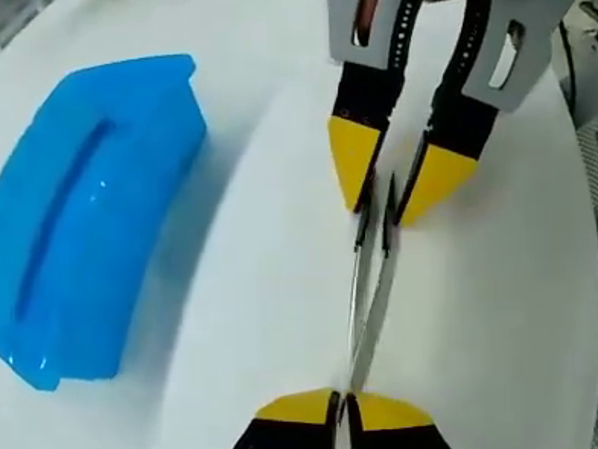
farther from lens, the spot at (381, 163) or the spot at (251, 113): the spot at (251, 113)
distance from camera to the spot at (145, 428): 5 inches
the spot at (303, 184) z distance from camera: 6 inches
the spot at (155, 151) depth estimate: 6 inches
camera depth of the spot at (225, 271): 6 inches
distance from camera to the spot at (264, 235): 6 inches
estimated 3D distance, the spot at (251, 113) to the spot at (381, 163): 3 inches
